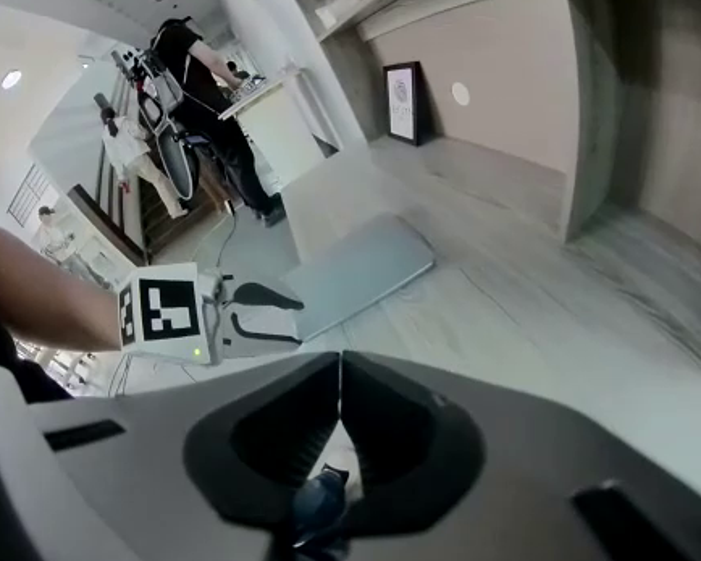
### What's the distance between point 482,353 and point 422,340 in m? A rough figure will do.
It comes to 0.07 metres.

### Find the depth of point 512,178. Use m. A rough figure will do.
It's about 0.35 metres away.

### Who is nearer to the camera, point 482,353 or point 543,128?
Point 482,353 is closer to the camera.

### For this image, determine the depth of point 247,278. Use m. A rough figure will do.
Roughly 0.28 metres from the viewpoint.

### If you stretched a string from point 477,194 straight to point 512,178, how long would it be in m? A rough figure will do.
Roughly 0.07 metres in a straight line.

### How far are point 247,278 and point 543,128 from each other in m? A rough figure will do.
~0.49 metres

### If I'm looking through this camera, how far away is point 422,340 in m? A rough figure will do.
Estimated at 0.28 metres.

